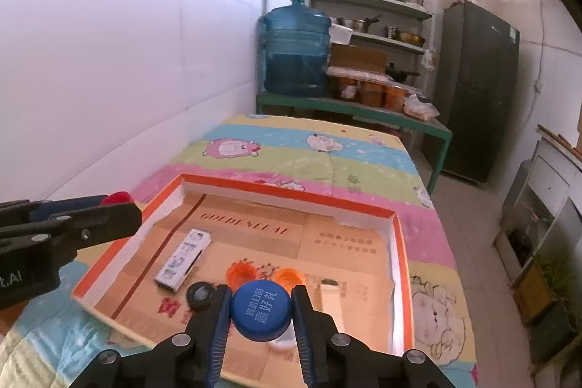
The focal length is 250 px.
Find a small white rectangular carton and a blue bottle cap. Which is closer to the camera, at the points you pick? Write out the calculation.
Small white rectangular carton: at (183, 260), depth ≈ 24.2 cm
Blue bottle cap: at (261, 310), depth ≈ 10.9 cm
Depths: 10.9 < 24.2
Answer: blue bottle cap
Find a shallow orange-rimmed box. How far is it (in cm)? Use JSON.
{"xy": [400, 233], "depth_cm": 24.9}
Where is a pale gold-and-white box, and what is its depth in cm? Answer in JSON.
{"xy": [330, 300], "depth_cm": 20.3}
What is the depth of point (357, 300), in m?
0.22
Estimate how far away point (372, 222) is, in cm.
29.4
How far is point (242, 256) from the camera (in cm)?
26.1
